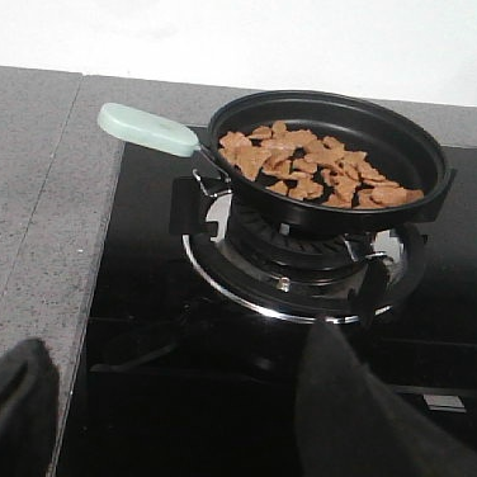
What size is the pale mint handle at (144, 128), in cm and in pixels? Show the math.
Actual size ~ 6.3 cm
Edge pixels: (99, 115), (198, 145)
Size in pixels = sqrt((198 - 99)**2 + (145 - 115)**2) = 103 px
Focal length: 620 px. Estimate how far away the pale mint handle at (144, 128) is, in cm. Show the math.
Depth = focal length * actual size / size in pixels = 620 * 6.3 / 103 = 37.9 cm
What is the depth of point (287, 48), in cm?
66.5
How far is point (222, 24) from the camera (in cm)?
65.0
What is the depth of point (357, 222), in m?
0.37
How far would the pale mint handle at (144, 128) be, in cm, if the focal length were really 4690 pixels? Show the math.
Depth = focal length * actual size / size in pixels = 4690 * 6.3 / 103 = 286.9 cm
